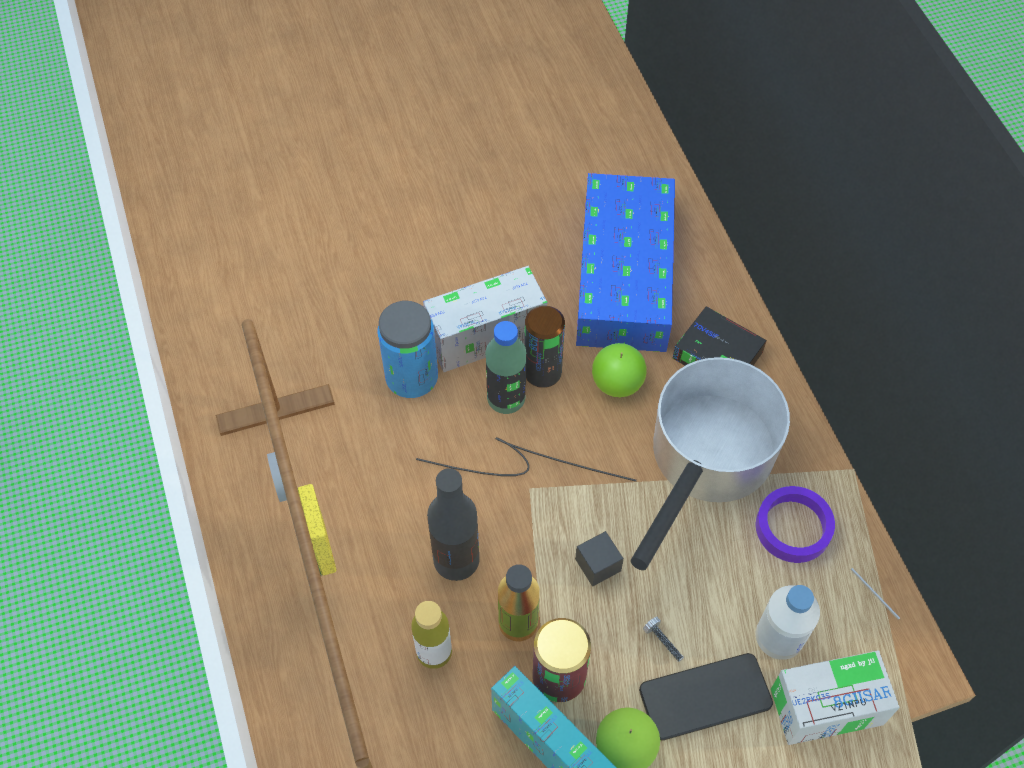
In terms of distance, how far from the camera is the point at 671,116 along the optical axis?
8.681 ft

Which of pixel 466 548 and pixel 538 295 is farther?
pixel 538 295

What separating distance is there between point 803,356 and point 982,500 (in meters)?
0.553

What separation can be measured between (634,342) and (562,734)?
0.588 metres

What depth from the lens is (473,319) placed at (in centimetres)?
172.6

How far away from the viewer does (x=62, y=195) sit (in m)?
3.129

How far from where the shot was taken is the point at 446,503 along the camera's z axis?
1464 mm

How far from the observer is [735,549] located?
1649 mm

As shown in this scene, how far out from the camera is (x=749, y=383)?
67.27 inches

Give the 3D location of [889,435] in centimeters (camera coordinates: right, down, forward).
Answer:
(62.1, 8.5, 208.7)

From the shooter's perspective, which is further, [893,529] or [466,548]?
[893,529]

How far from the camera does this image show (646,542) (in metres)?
1.524

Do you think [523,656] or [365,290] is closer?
[523,656]

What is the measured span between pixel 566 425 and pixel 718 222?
16.67 inches

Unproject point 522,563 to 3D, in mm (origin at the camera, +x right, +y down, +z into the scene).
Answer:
(14, 232, 1640)

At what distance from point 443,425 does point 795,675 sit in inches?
22.58

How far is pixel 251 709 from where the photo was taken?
60.77 inches
